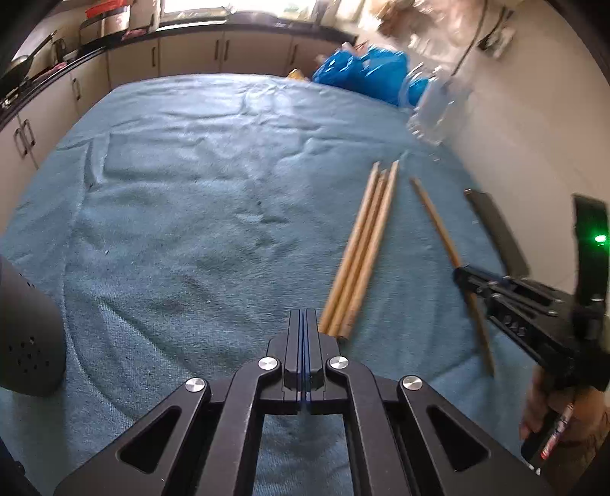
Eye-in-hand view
Give me the range from the camera to the spot at pixel (171, 306). 12.1 cm.
In terms of distance to the camera, which is greater: the spot at pixel (183, 351) or the spot at pixel (151, 161)? The spot at pixel (151, 161).
What's the range from the camera to the spot at pixel (139, 144)? 18.6 cm.
